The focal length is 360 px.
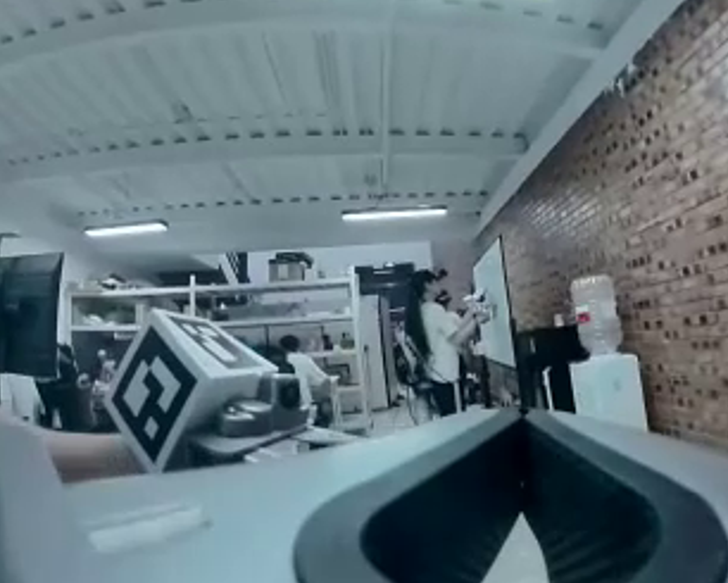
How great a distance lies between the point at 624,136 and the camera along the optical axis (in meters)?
1.486

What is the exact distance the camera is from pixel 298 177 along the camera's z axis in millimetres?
4159

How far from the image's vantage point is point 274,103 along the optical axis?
2.761 m

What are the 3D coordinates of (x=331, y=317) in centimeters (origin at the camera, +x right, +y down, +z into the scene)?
(-38.2, 30.8, 455.7)

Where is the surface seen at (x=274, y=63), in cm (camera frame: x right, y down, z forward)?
(-70.5, -147.1, 229.3)

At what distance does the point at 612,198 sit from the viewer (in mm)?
1693

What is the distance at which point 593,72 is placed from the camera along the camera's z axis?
5.514 ft

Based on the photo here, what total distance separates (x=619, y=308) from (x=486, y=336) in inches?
47.94

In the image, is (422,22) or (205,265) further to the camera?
(205,265)

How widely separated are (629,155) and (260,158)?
118.52 inches

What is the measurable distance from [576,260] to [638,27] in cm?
161.7

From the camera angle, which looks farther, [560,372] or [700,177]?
[560,372]

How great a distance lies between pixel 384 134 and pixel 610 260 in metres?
2.104

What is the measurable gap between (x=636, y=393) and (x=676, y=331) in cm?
40.7

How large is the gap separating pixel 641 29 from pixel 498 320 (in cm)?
204.7

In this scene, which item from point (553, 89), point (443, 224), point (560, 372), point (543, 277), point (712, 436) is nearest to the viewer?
point (712, 436)

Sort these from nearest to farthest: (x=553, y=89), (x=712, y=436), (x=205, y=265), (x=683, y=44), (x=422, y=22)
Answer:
(x=683, y=44), (x=712, y=436), (x=422, y=22), (x=553, y=89), (x=205, y=265)

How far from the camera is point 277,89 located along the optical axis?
2577 millimetres

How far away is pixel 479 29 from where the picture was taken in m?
1.621

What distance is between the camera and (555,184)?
2435 millimetres

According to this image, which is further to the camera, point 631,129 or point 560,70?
point 560,70

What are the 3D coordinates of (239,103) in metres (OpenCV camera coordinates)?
(-1.059, -1.387, 2.758)

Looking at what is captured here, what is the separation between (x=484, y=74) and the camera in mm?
2267
